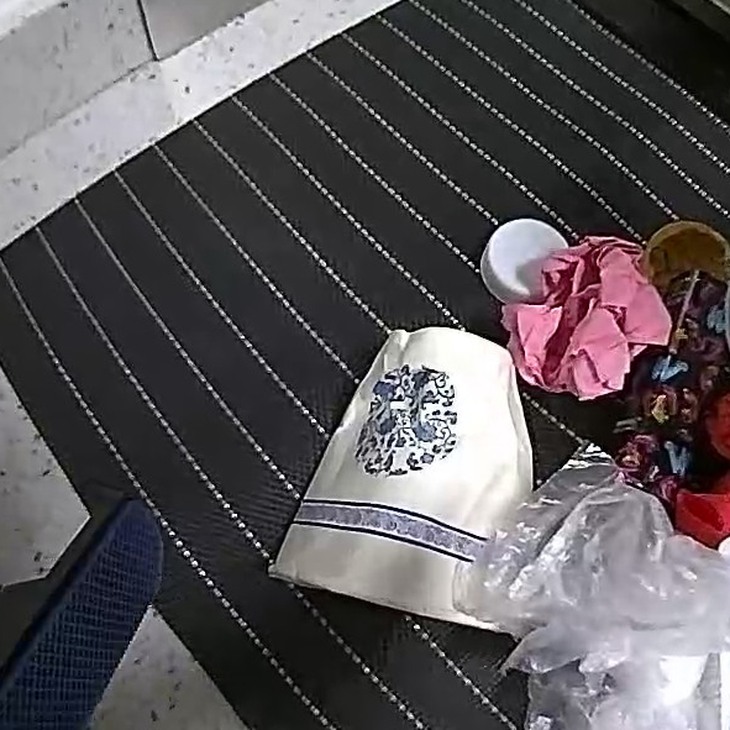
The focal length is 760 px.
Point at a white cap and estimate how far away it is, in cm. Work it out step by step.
Location: (520, 243)
Edges: (496, 298), (541, 221)
Span in pixels = sqrt((541 - 496)**2 + (298 - 221)**2) = 89 px
True span ~ 3.4 cm
Distance = focal length * true span / span in pixels = 760 * 3.4 / 89 = 29.0 cm
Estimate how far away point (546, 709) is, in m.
0.195
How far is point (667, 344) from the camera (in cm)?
23.9
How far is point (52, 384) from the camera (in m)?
0.241
